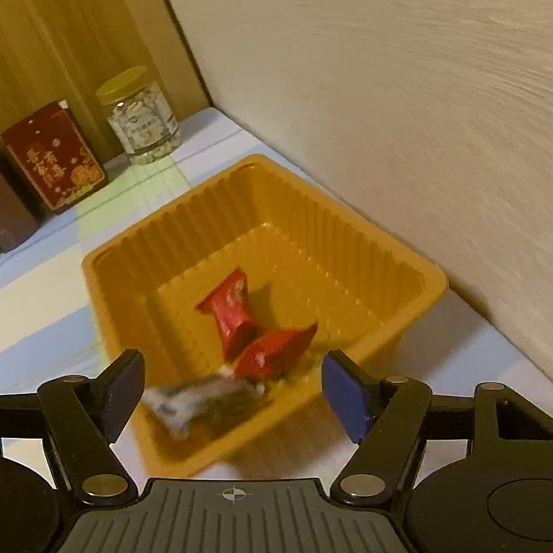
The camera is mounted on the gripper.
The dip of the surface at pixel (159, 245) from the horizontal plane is 75°.
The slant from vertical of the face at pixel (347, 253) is 12°.
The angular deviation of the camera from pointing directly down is 47°.
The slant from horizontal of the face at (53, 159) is 89°.
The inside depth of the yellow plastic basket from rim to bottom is 6.6 cm.
